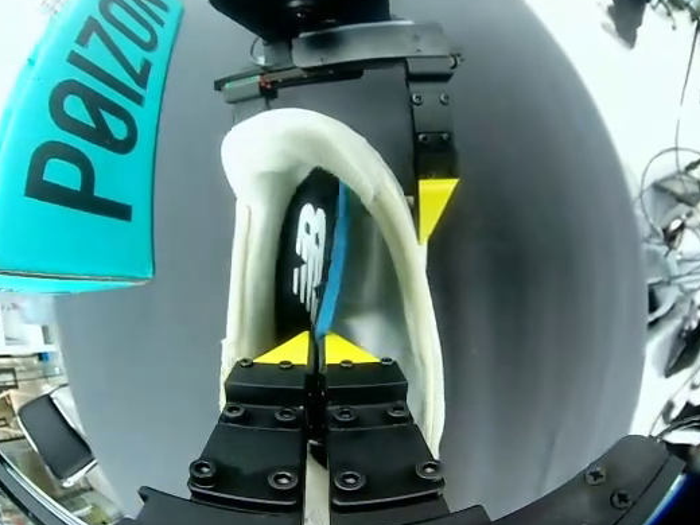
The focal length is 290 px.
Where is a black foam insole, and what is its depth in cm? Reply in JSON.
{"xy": [310, 216], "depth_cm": 12.4}
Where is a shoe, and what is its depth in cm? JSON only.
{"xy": [369, 283], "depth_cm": 14.0}
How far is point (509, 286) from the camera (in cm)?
14.8
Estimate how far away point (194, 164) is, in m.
0.23
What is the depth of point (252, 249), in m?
0.11
